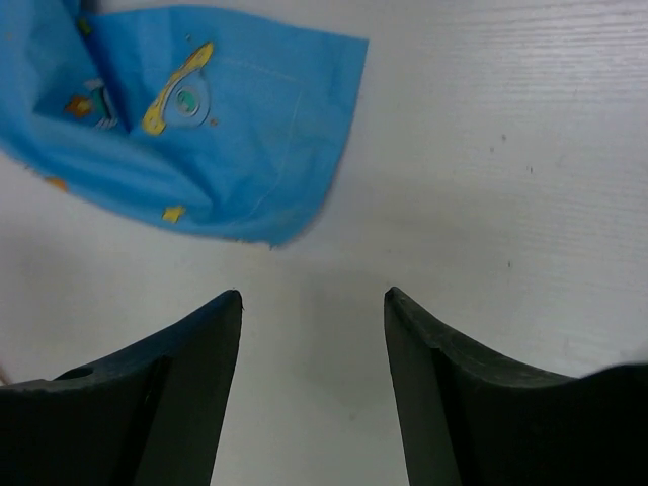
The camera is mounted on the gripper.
Prompt: how far away is point 159,115 from the camera in this shot
Give it in cm. Tell me briefly.
Response: It's 21.6 cm away.

Prompt: Please tell me whether point 354,432 or point 15,354 is farther from the camera. Tell me briefly.
Response: point 15,354

Prompt: How far apart are point 354,432 and point 159,115 in real space, point to point, in cm? Tell me briefly.
Response: About 21.7 cm, straight-line.

Prompt: does point 426,133 exceed 40 cm in distance from the camera
Response: No

Prompt: Who's farther from the camera here, point 94,252 or point 382,323? Tell me briefly.
Response: Point 94,252 is more distant.

Prompt: 13 cm — is point 487,344 closer than that to the camera?
Response: No

